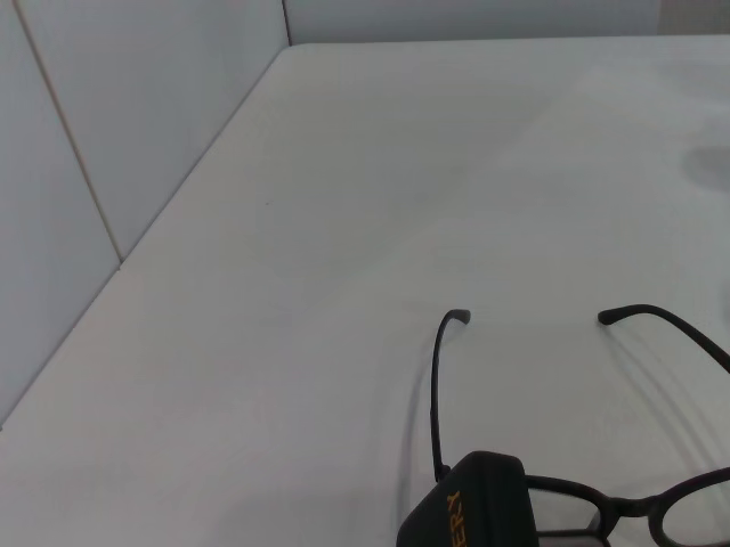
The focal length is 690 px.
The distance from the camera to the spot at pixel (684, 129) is 54.1 centimeters.
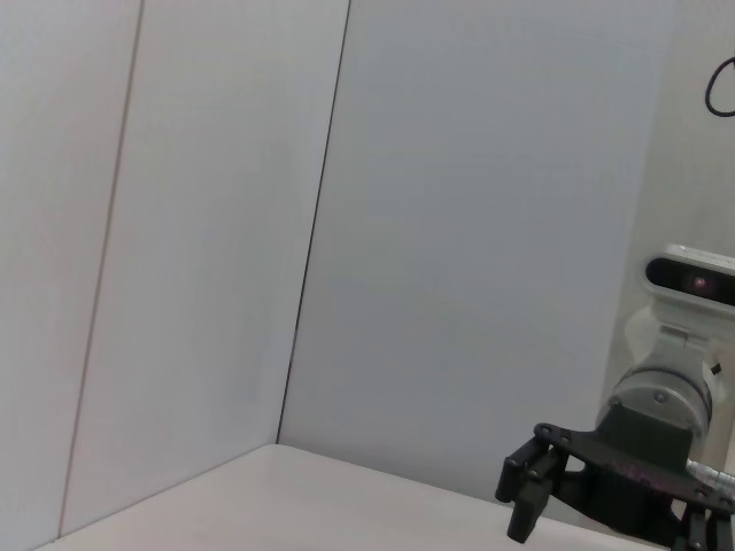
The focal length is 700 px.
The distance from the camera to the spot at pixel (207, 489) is 71.9 centimeters.
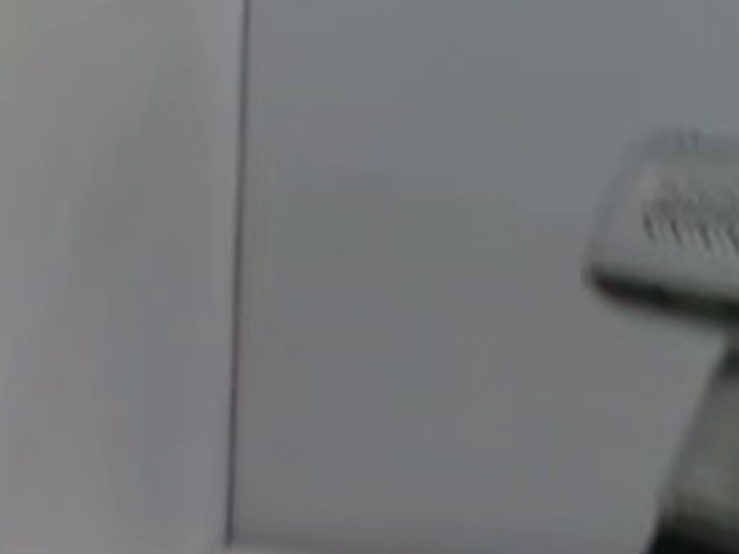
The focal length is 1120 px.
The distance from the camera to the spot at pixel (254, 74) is 85.4 centimeters.
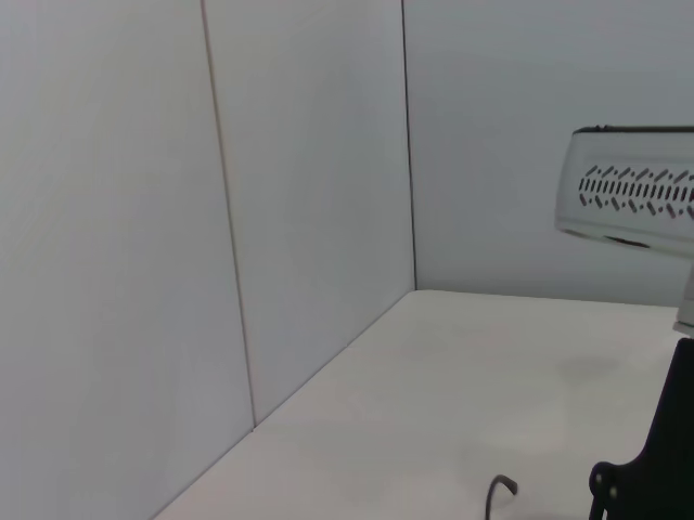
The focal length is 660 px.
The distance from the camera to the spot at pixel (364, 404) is 58.7 centimeters.
